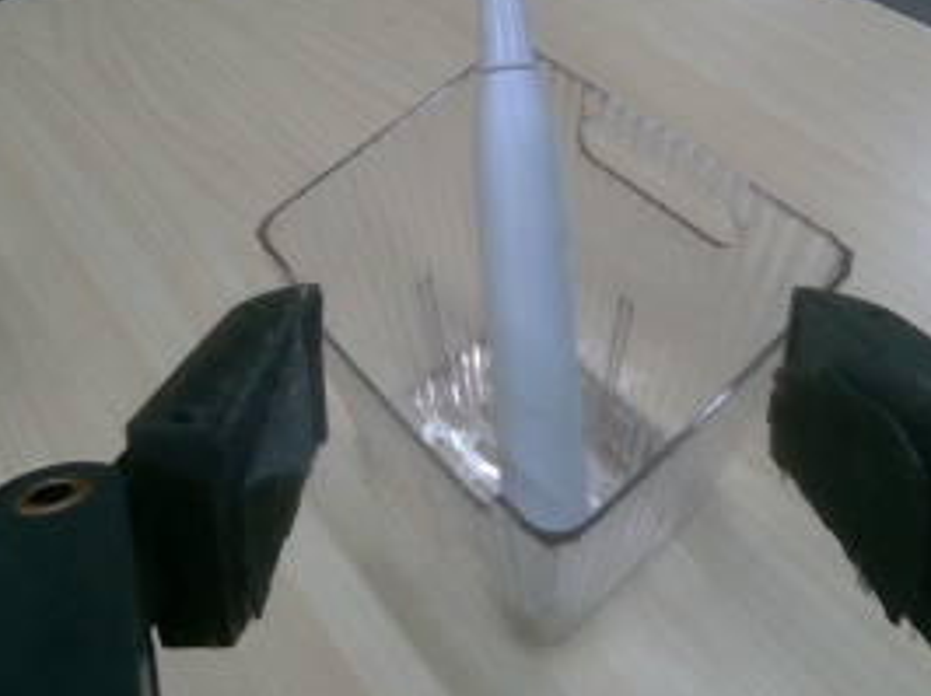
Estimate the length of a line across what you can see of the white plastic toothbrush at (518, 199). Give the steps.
True span ~ 2.2 cm
Edges: (478, 203), (562, 195)
Span in pixels = sqrt((562 - 478)**2 + (203 - 195)**2) = 84 px
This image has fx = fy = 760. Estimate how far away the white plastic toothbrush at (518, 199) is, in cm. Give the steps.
Depth = focal length * true span / span in pixels = 760 * 2.2 / 84 = 19.9 cm
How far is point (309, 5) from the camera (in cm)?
44.1
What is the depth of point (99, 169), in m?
0.362
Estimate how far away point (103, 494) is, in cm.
6.3
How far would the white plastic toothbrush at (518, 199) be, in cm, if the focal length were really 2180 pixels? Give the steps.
Depth = focal length * true span / span in pixels = 2180 * 2.2 / 84 = 57.1 cm
